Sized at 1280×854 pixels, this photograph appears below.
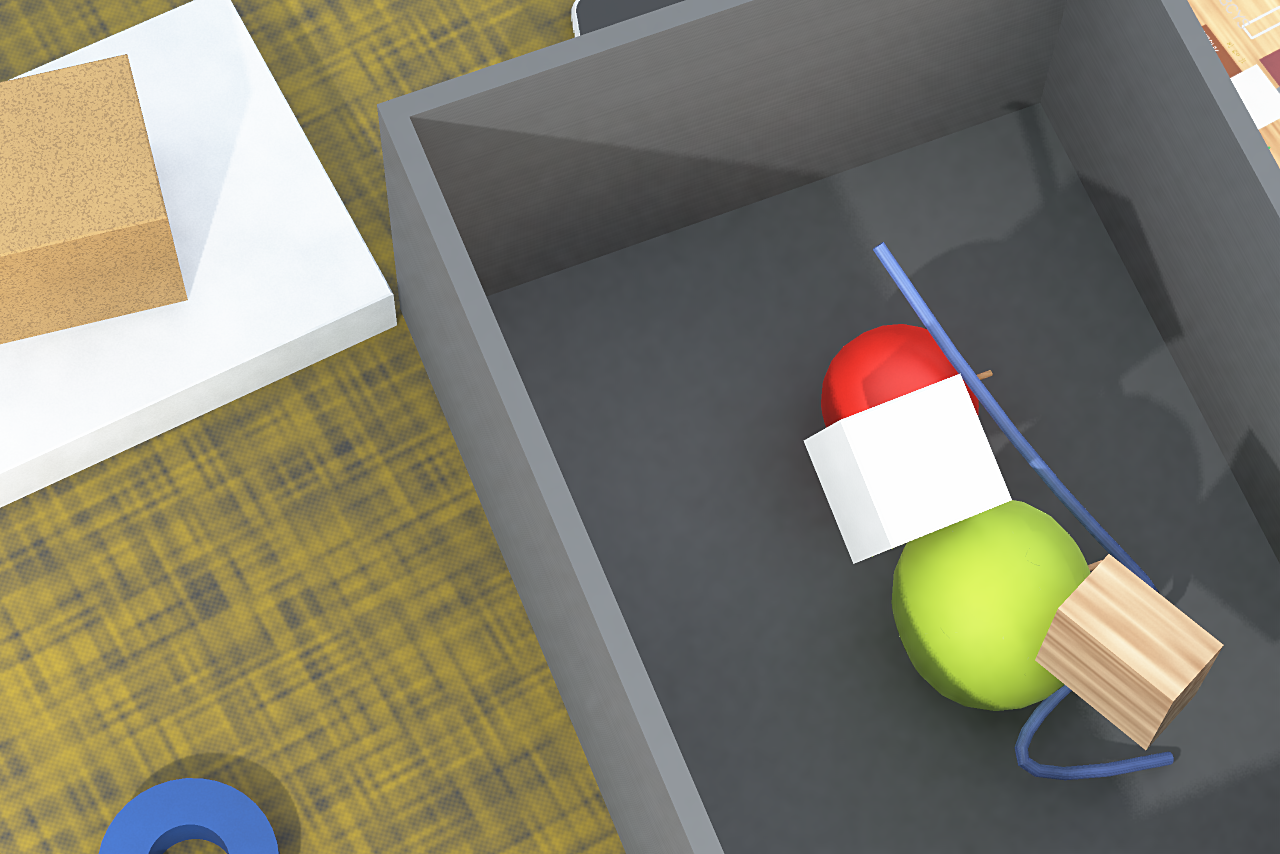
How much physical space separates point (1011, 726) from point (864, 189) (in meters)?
0.246

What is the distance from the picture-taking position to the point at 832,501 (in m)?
1.199

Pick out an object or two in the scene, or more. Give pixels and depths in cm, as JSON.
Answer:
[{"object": "cube", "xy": [907, 468], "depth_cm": 116.1}]

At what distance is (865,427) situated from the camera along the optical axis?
1.160m

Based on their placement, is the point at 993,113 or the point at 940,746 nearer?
the point at 940,746

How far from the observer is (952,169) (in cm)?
136.3

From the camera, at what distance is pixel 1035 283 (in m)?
1.341

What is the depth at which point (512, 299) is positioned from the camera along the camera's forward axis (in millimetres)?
1334

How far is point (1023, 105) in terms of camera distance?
137.3 cm

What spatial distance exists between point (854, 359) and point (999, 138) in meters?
0.161

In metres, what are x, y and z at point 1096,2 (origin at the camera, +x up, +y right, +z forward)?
(0.169, 0.182, 1.270)

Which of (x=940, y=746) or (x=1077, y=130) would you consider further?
(x=1077, y=130)

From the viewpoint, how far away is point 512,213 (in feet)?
4.190

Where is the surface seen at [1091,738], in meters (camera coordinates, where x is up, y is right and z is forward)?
(-0.123, 0.178, 1.259)

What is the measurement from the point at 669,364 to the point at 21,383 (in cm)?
26.4

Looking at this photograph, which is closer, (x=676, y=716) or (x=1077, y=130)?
(x=676, y=716)

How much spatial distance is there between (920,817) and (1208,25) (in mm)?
1065

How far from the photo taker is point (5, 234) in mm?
1229
